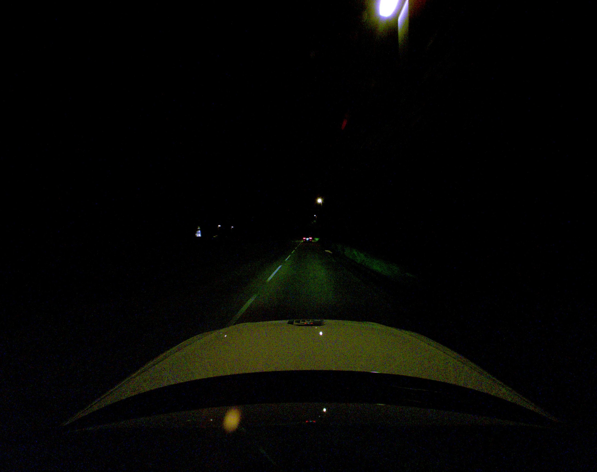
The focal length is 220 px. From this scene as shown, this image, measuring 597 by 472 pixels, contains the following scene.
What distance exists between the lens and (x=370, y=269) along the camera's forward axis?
28.4 feet

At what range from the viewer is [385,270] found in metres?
7.13

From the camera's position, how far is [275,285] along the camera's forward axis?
7.00 m

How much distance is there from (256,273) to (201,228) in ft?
22.0

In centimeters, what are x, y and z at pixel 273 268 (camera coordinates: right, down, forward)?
(-144, 161, 1087)

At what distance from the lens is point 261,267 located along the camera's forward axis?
37.3ft

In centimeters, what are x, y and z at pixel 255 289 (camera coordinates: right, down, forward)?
(-140, 160, 658)

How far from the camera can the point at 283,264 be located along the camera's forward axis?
12309mm

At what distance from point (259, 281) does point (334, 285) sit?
105 inches

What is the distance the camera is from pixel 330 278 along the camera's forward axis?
26.3 feet

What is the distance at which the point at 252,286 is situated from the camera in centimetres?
699

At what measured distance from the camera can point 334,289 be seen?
6.40 m

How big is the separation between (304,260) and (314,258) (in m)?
0.99

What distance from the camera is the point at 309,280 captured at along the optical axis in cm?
776

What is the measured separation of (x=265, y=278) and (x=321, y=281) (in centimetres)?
210

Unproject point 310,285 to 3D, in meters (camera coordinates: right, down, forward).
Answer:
(0.26, 1.56, 6.97)
